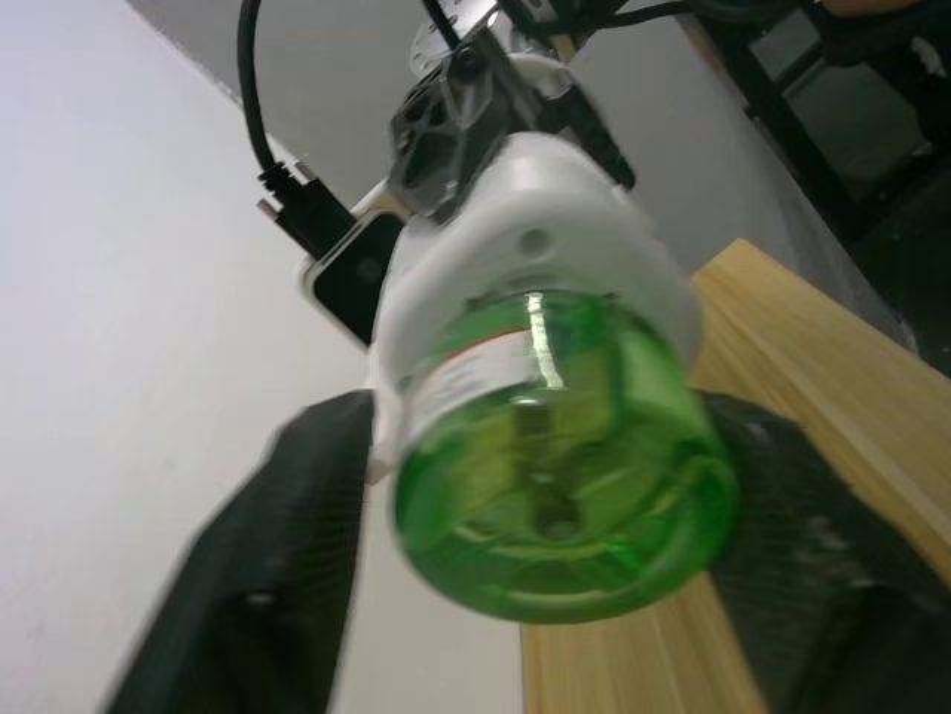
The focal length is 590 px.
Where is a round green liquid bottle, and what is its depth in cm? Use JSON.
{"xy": [605, 506], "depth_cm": 8.2}
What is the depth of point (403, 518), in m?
0.085
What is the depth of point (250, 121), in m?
0.192
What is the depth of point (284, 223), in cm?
20.1
